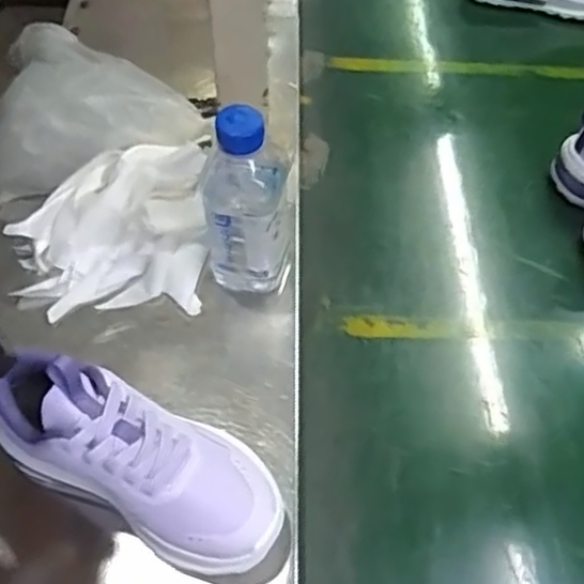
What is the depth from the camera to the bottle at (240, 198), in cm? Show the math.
Opposite edges: (240, 102), (250, 292)
Physical size parallel to the image plane ≈ 14.3 cm
Size in pixels = sqrt((250 - 240)^2 + (292 - 102)^2) = 190 px
Focal length ≈ 680 px
Distance from the camera = focal length * physical size / size in pixels = 680 * 14.3 / 190 = 51.2 cm
